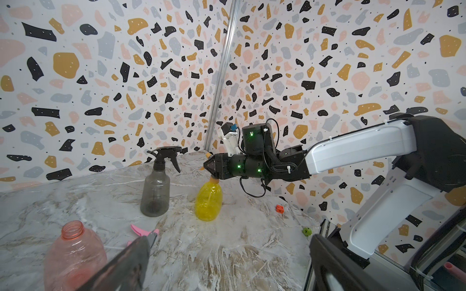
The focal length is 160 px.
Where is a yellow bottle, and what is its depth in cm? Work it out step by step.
Position in the image: (207, 206)
Edge pixels: (197, 195), (221, 203)
Span in pixels = √((221 − 197)² + (203 − 195)²) = 25 px
True span ≈ 8.1 cm
Distance from the camera = focal length × true span ÷ span in pixels = 160 × 8.1 ÷ 25 = 51.8 cm
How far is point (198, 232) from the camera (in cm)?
48.2
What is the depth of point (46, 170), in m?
0.484
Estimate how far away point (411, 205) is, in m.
0.316
